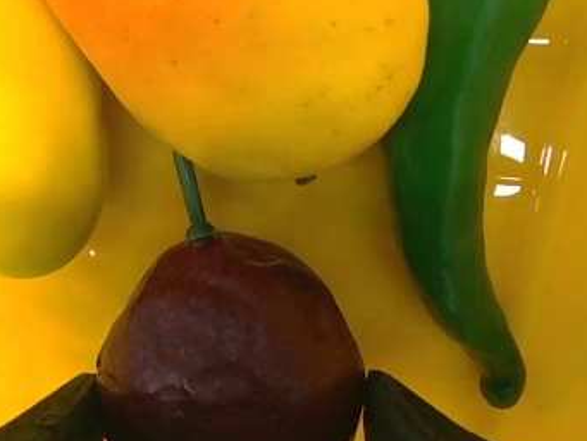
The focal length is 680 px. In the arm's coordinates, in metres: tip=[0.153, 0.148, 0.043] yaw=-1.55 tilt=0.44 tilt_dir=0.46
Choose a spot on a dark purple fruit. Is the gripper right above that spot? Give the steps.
Dark purple fruit: pixel (233, 372)
Where the gripper would land: (233, 389)
Gap right in the image ≈ 0.005 m
Gap up in the image ≈ 0.019 m
Image right, in the arm's axes = (cos(yaw), sin(yaw)) = (cos(-1.55), sin(-1.55)) = (0.021, -1.000)
Image up, in the arm's axes = (-sin(yaw), cos(yaw)) = (1.000, 0.021)
Move = gap right · image right + gap up · image up = 0.005 · (0.021, -1.000) + 0.019 · (1.000, 0.021) = (0.019, -0.005) m
Goal = tip + move = (0.153, 0.148) + (0.019, -0.005) = (0.172, 0.143) m
Distance to move = √(0.019² + (-0.005)²) = 0.01965 m
Lined up (within 0.02 m)? 0.01965 < 0.02, so yes
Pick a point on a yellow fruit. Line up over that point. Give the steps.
Yellow fruit: pixel (248, 14)
Where the gripper would land: (233, 389)
Gap right in the image ≈ 0.009 m
Gap up in the image ≈ 0.078 m
Image right, in the arm's axes = (cos(yaw), sin(yaw)) = (cos(-1.55), sin(-1.55)) = (0.021, -1.000)
Image up, in the arm's axes = (-sin(yaw), cos(yaw)) = (1.000, 0.021)
Move = gap right · image right + gap up · image up = 0.009 · (0.021, -1.000) + 0.078 · (1.000, 0.021) = (0.078, -0.007) m
Goal = tip + move = (0.153, 0.148) + (0.078, -0.007) = (0.231, 0.141) m
Distance to move = √(0.078² + (-0.007)²) = 0.078 m
Already lined up (within 0.02 m)? 0.078 ≥ 0.02, so no
